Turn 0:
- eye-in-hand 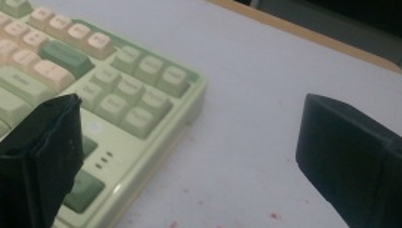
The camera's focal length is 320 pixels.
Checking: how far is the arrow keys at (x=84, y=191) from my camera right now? approx. 14.9 cm
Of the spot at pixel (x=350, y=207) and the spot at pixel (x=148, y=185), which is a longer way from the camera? the spot at pixel (x=148, y=185)
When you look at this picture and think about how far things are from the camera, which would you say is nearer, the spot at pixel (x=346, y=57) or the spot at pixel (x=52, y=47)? the spot at pixel (x=52, y=47)
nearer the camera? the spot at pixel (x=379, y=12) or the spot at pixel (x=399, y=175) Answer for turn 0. the spot at pixel (x=399, y=175)
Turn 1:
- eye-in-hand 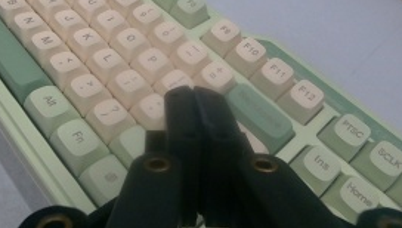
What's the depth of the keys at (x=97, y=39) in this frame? approx. 16.6 cm
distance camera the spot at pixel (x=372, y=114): approx. 18.3 cm
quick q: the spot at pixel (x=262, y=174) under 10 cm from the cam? yes
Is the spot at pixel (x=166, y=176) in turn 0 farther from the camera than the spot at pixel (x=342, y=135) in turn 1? yes
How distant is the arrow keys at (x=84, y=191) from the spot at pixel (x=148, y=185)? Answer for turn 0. approx. 5.3 cm
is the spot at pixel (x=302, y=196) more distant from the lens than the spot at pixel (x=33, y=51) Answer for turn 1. no
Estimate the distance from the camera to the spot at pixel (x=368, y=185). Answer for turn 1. approx. 14.7 cm
